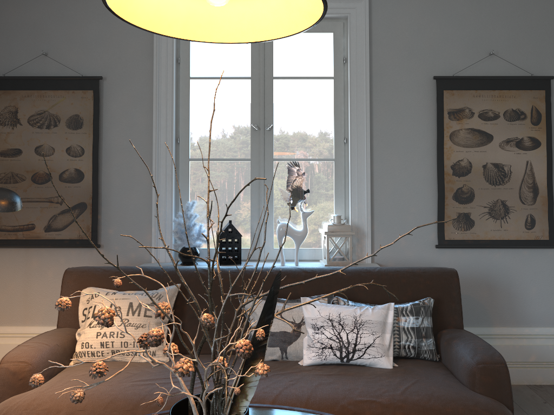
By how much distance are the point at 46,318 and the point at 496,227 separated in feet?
9.98

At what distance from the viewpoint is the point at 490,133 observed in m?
3.10

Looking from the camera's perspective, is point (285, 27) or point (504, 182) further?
point (504, 182)

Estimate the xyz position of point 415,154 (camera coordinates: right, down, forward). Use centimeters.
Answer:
(91, -33, 315)

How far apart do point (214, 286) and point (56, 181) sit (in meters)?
1.40

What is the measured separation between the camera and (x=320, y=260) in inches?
124

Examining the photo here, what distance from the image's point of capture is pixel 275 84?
3208mm

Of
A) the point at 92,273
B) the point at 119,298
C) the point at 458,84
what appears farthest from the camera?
the point at 458,84

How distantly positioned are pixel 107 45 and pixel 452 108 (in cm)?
230

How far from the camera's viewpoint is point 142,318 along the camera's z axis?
2.39m

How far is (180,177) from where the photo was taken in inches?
127

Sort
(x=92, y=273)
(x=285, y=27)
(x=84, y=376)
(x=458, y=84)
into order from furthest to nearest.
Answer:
(x=458, y=84) → (x=92, y=273) → (x=84, y=376) → (x=285, y=27)

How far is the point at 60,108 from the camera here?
10.4 ft

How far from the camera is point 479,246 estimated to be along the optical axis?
3.11 m

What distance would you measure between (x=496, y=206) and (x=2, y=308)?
3.35m

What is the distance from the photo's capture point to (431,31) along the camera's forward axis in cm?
314

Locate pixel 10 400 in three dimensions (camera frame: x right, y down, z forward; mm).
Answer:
(-1107, 814, 1992)

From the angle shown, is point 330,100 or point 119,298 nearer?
point 119,298

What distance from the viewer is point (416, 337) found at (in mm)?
2347

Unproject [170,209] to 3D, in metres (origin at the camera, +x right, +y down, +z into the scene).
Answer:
(-0.71, 0.03, 3.19)

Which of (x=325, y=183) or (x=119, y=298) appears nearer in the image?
(x=119, y=298)

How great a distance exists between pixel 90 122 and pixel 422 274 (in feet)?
7.52

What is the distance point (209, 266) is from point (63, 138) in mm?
2497
